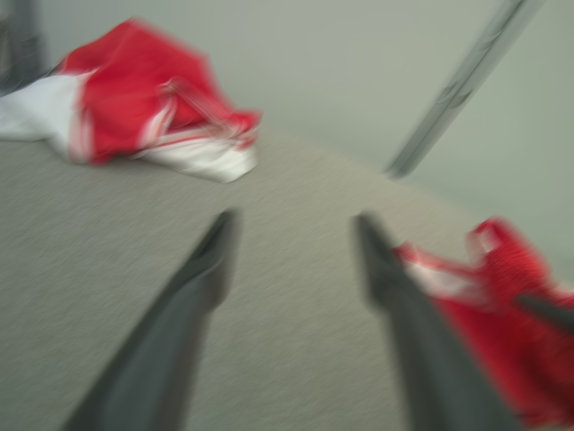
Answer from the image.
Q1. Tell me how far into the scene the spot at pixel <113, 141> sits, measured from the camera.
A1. 236 mm

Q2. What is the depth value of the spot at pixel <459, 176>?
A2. 783 mm

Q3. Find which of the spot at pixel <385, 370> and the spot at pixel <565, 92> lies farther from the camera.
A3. the spot at pixel <565, 92>

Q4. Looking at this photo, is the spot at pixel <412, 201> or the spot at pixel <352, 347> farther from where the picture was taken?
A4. the spot at pixel <412, 201>

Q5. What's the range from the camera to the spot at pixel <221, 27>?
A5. 546 mm

